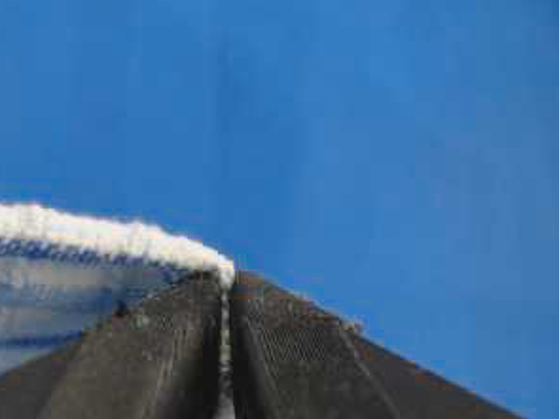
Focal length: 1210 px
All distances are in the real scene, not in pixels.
The distance from the spot at 23,54 to the spot at 378,31 is 12.6 cm.
The distance from the spot at 410,287 to the spot at 468,124 is 7.2 cm.
The distance from the spot at 421,395 to the spot at 177,137 is 26.7 cm.
The depth at the spot at 410,287 is 37.3 cm.
The spot at 177,137 is at a depth of 37.0 cm.
